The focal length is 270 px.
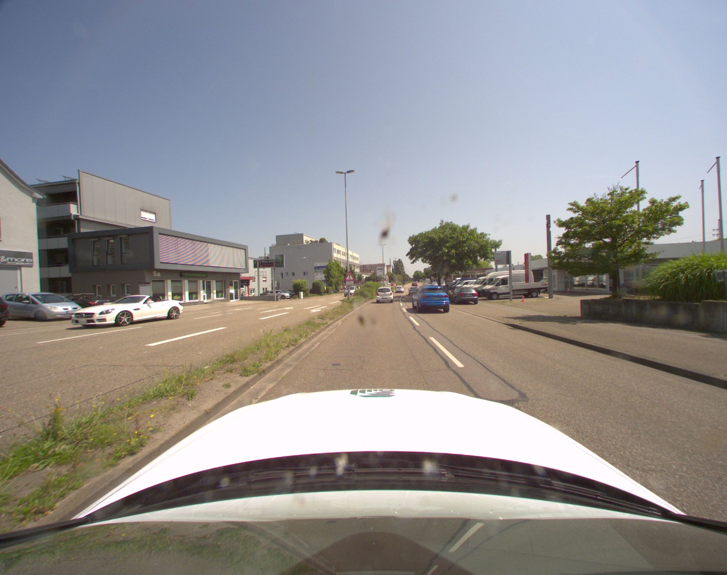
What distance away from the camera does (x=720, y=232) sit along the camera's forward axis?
1198 cm

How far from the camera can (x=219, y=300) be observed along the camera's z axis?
3366cm

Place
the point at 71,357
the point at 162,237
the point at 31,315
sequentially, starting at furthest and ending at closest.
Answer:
1. the point at 162,237
2. the point at 31,315
3. the point at 71,357

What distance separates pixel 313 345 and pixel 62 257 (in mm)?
37707

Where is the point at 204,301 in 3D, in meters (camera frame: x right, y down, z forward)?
(-18.93, 1.83, 31.46)

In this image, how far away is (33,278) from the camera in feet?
57.1

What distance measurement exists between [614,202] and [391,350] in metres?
11.1

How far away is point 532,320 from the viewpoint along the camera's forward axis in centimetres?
1111

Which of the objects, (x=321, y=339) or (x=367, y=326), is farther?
(x=367, y=326)

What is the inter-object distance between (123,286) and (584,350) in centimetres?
3342

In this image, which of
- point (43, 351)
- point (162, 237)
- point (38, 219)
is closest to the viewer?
point (43, 351)

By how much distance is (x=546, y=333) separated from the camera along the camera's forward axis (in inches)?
324

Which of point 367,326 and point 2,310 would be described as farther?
point 2,310

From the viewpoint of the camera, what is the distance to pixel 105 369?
5084 mm

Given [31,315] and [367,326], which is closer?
[367,326]

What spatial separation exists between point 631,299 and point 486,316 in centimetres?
526

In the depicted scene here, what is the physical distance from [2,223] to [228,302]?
1925 centimetres

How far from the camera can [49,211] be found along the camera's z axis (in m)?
26.5

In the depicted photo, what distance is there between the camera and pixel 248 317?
1377 cm

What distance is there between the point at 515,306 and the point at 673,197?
10.9 metres

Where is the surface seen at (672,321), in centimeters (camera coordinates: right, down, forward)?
(965, 111, 864)

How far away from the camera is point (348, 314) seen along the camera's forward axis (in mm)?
16013

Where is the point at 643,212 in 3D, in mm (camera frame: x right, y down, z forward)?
(10603, -2781, 10493)
